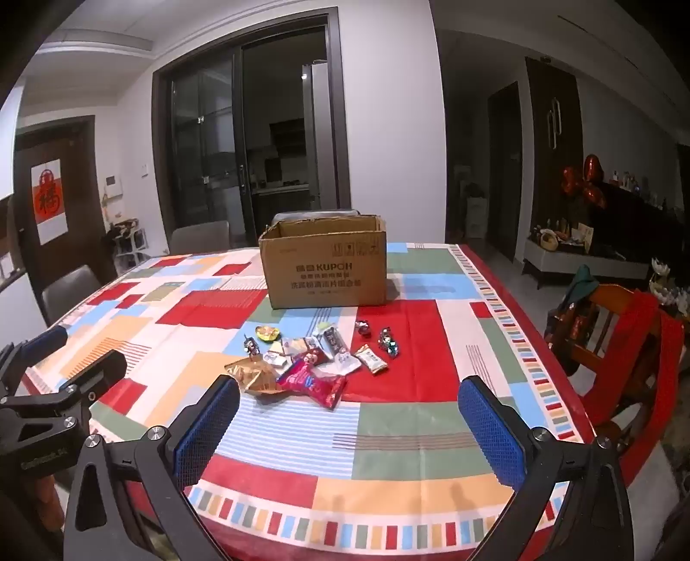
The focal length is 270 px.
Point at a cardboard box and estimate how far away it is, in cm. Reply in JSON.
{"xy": [317, 262], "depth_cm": 47.6}
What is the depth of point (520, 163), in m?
2.15
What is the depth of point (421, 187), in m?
1.48
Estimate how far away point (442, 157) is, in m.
1.37
